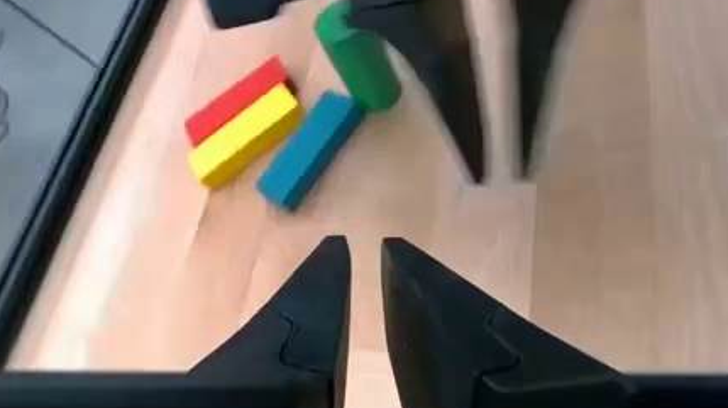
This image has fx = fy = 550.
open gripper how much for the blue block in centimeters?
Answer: 2.7cm or so.
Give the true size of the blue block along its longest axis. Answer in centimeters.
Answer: It measures roughly 7.3cm.
